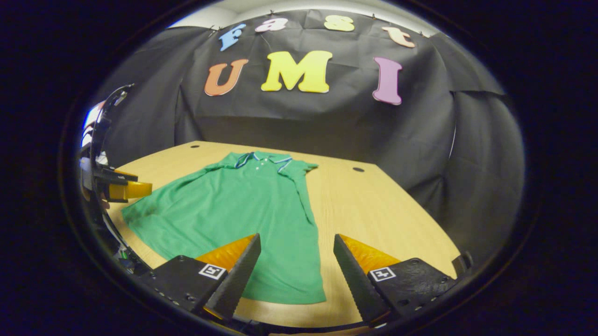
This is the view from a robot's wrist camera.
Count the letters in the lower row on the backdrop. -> There are three letters in the lower row.
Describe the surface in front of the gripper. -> It is a light wood-coloured tabletop.
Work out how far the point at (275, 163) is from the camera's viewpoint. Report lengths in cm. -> 54.8 centimeters
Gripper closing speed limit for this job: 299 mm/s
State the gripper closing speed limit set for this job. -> 299 mm/s
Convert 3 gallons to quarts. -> 12 quarts
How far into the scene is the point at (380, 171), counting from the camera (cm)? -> 60.2 centimeters
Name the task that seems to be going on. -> Folding or handling a garment
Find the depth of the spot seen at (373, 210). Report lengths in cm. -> 32.5 centimeters
